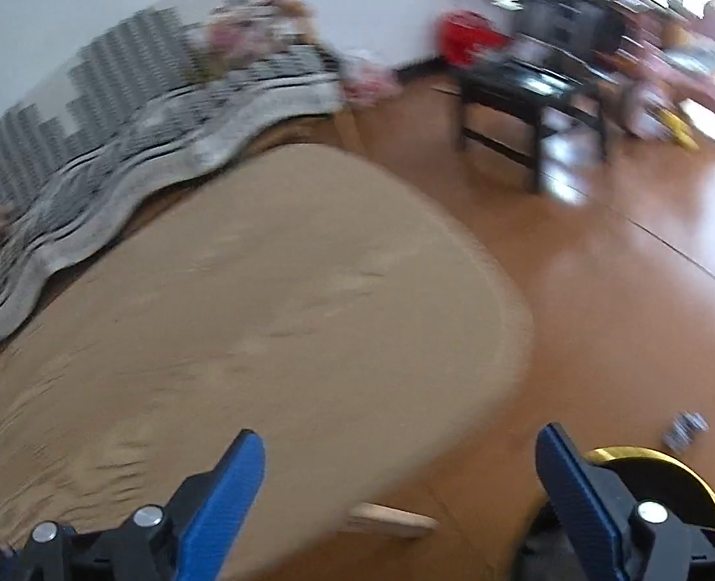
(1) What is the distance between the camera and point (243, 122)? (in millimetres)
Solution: 1053
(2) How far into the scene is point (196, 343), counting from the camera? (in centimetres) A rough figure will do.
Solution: 33
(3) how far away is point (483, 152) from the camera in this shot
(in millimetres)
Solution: 1250
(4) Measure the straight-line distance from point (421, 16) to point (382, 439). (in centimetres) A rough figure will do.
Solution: 227
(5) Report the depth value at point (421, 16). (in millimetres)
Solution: 1805
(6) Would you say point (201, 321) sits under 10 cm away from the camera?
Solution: no
